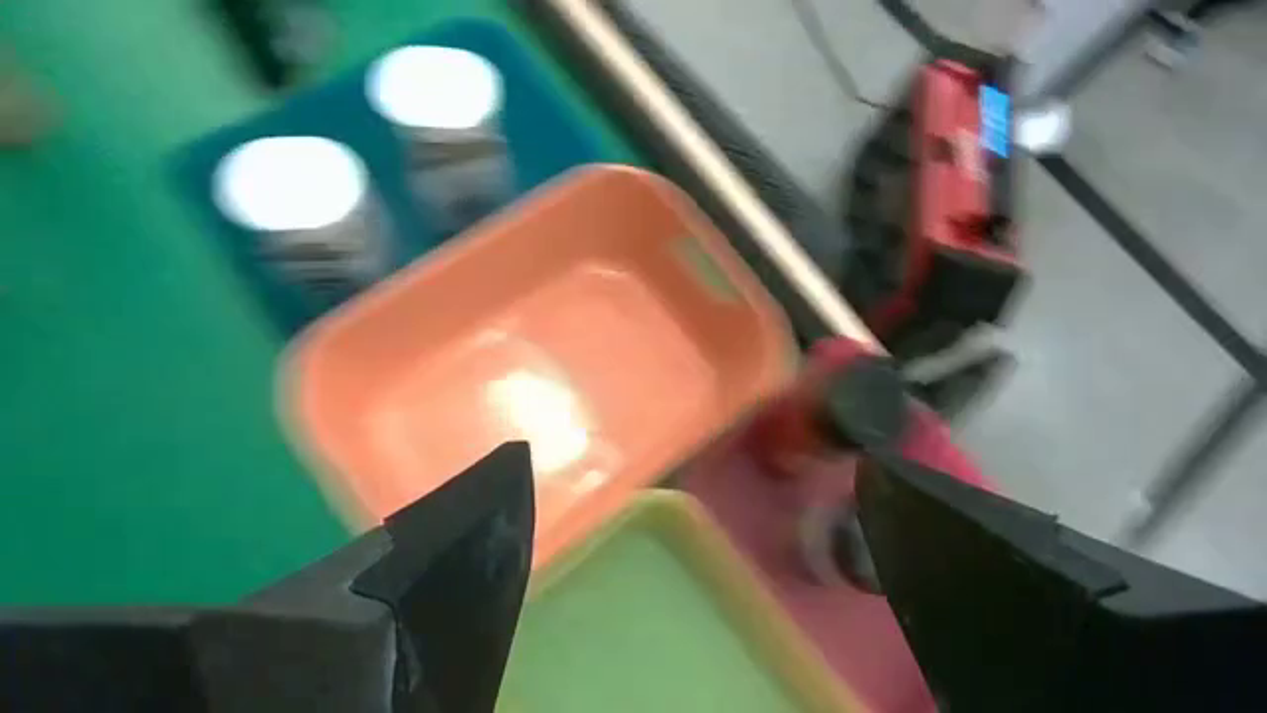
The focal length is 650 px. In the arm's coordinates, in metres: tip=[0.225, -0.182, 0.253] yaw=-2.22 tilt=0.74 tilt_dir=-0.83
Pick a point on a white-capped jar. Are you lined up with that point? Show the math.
White-capped jar: pixel (292, 191)
Spot straight below the gripper: (588, 561)
Error right in the picture ≈ -0.136 m
Error up in the picture ≈ 0.138 m
Picture right, in the arm's axes = (cos(yaw), sin(yaw)) = (cos(-2.22), sin(-2.22)) = (-0.605, -0.797)
Picture up, in the arm's axes = (-sin(yaw), cos(yaw)) = (0.797, -0.605)
Move = error right × picture right + error up × picture up = -0.136 × (-0.605, -0.797) + 0.138 × (0.797, -0.605) = (0.192, 0.025) m
Goal = tip + move = (0.225, -0.182) + (0.192, 0.025) = (0.417, -0.157) m
Distance to move = √(0.192² + 0.025²) = 0.194 m
Lined up (within 0.02 m)? 0.194 ≥ 0.02, so no
